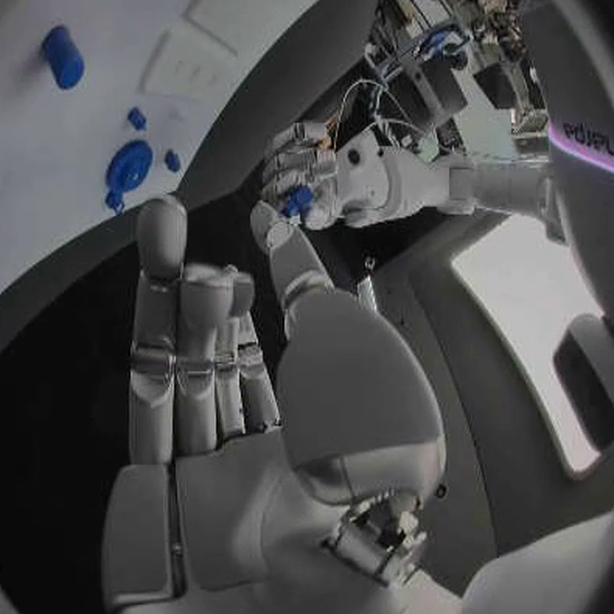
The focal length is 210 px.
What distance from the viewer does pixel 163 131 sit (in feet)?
0.584

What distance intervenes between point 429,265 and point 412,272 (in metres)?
0.226

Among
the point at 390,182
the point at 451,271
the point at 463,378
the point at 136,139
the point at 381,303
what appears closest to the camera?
the point at 136,139

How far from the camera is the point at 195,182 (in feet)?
1.262

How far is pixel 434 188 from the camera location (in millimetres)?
336

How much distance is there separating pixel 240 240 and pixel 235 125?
0.819 metres

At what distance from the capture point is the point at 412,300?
219.6 centimetres

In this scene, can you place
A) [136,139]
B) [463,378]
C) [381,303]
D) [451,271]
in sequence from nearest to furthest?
[136,139], [463,378], [451,271], [381,303]

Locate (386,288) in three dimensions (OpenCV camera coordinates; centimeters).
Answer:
(103.6, -19.4, 263.5)

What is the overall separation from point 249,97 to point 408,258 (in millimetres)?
2745

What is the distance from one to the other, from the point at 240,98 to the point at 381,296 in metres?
2.605

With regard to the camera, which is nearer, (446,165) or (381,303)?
(446,165)

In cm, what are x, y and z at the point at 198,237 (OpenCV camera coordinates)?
(-49.0, -25.9, 84.5)

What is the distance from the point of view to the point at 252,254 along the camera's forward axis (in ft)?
3.834

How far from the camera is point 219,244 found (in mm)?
959

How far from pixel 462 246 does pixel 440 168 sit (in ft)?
7.612

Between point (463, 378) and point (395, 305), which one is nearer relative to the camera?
point (463, 378)

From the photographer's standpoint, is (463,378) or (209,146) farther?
(463,378)

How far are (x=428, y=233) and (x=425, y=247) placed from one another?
24.3 cm

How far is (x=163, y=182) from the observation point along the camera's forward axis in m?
0.264

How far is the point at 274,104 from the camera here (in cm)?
38.2

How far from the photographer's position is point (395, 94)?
0.955m

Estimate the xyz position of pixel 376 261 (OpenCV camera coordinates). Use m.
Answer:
(1.076, -0.549, 3.099)
